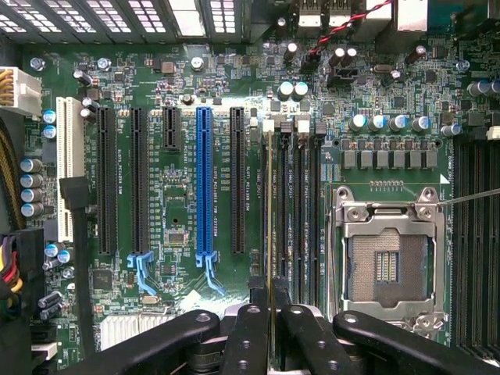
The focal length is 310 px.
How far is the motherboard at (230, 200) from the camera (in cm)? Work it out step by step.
Actual span ≈ 26.8 cm
Edge pixels: (27, 207), (452, 193)
Span in pixels = √((452 − 27)² + (207 − 193)²) = 425 px
Depth = focal length × actual span / span in pixels = 310 × 26.8 / 425 = 19.5 cm
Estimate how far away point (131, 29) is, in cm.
17.6
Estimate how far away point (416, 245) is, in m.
0.20
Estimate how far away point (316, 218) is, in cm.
19.4
